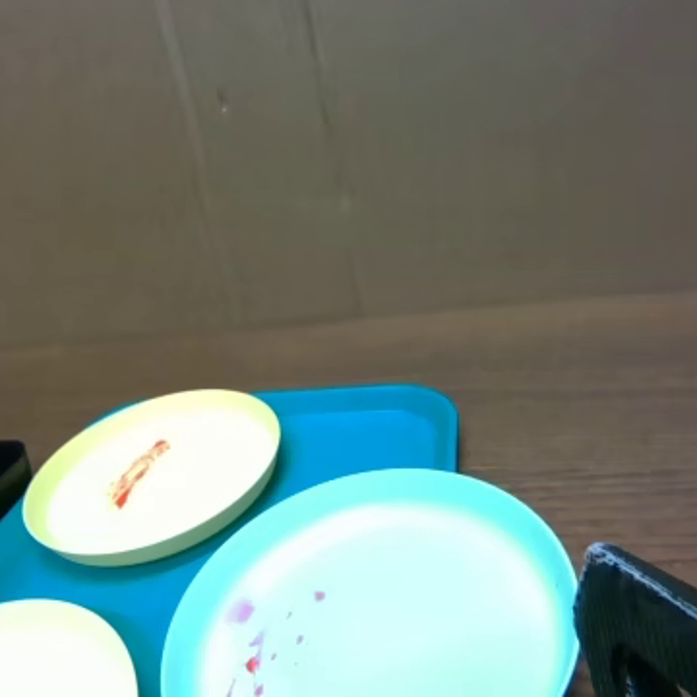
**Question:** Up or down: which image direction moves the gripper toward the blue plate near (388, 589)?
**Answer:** down

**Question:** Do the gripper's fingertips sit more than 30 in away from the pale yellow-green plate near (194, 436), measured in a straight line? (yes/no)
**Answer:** no

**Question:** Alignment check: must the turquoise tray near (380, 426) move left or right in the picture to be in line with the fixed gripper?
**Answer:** left

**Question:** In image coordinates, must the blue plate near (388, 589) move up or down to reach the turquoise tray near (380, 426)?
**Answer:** up

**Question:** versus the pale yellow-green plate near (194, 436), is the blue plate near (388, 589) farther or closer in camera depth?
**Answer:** closer

